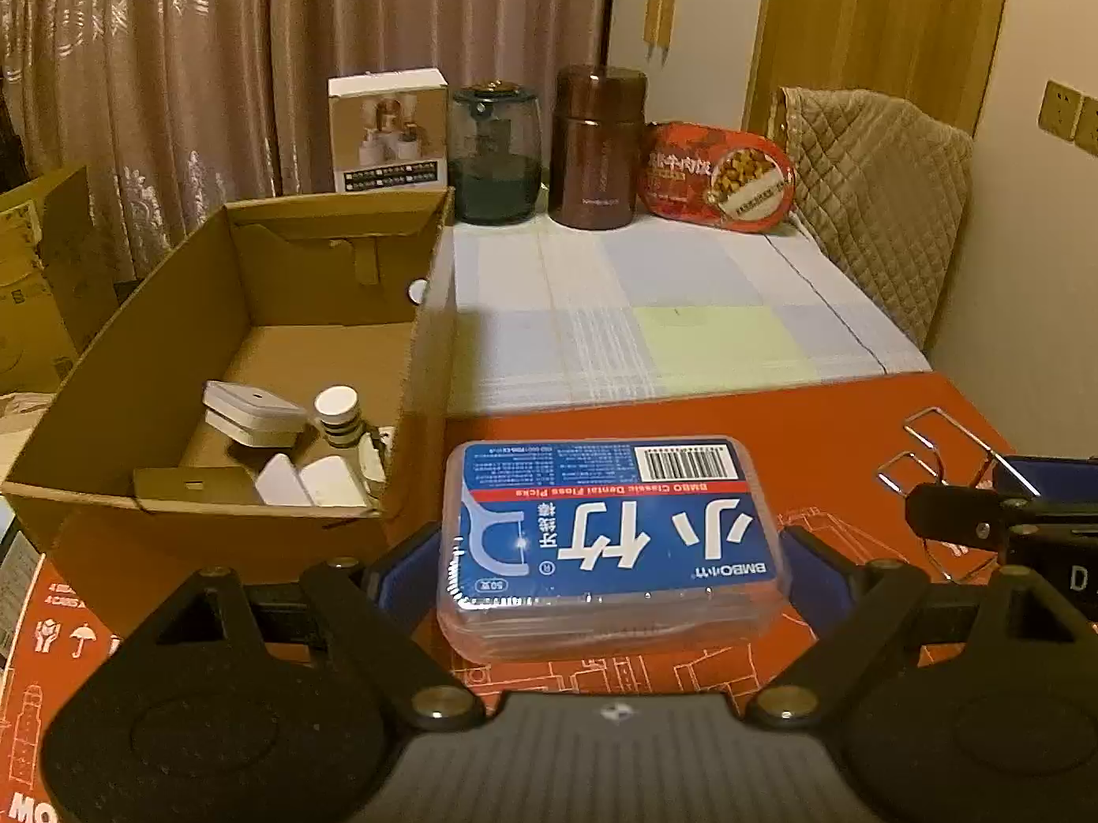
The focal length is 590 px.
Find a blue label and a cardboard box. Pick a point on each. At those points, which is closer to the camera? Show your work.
Blue label: pixel (559, 517), depth ≈ 13.5 cm
Cardboard box: pixel (286, 296), depth ≈ 47.4 cm
Comparison: 13.5 < 47.4
Closer: blue label
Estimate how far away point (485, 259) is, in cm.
62.7
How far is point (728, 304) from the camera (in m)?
0.60
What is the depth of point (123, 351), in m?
0.28
